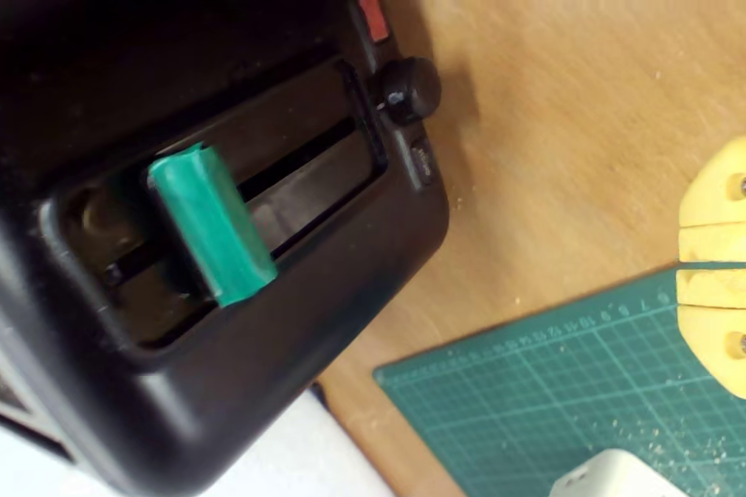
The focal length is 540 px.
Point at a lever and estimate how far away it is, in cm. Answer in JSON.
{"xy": [414, 89], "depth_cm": 30.2}
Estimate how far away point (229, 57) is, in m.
0.24
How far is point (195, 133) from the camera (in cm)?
22.3
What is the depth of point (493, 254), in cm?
42.0
